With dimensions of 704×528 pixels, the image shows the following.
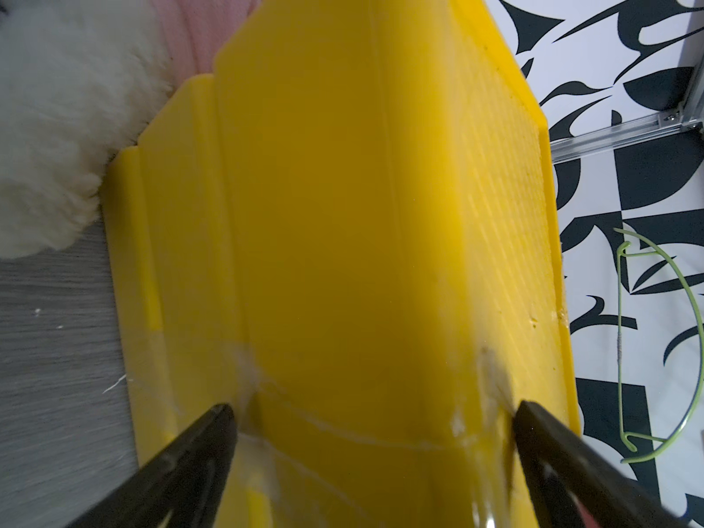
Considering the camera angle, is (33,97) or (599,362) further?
(599,362)

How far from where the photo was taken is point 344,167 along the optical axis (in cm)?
6.9

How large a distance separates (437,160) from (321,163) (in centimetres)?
2.8

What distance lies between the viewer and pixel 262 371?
0.098 meters

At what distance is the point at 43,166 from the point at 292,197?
120 mm

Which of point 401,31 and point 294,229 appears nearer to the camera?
point 401,31

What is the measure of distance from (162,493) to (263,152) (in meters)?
0.084

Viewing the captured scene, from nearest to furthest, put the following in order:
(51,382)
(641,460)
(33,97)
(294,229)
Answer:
1. (294,229)
2. (33,97)
3. (51,382)
4. (641,460)

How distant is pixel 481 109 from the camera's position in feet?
0.272

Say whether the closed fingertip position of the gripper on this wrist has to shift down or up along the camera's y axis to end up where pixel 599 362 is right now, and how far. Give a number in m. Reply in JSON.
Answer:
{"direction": "down", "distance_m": 0.148}

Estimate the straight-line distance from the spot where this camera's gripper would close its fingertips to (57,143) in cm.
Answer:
16.3

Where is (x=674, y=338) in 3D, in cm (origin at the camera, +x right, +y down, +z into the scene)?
(61.1, 13.2, 52.7)

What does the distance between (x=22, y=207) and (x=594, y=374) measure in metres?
0.841

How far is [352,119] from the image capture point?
0.216ft

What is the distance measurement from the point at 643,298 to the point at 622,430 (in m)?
0.248

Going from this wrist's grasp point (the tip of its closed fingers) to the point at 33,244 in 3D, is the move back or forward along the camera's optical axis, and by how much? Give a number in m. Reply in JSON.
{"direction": "forward", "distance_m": 0.033}

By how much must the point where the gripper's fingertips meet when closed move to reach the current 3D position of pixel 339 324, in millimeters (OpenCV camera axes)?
(-9, -33, -20)

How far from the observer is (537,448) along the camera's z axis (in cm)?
7.7

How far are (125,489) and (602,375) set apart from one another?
0.799m

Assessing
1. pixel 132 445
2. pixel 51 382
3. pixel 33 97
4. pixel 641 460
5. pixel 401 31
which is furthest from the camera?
pixel 641 460

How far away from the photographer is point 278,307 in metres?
0.090

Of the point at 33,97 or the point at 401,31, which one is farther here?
the point at 33,97

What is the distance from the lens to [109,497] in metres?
0.068

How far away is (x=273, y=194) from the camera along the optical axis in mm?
84

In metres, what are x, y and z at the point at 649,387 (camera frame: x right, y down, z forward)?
(0.579, 0.226, 0.547)

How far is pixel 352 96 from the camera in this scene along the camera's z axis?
65mm

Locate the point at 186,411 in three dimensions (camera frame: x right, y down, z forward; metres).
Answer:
(-0.070, 0.059, 0.133)
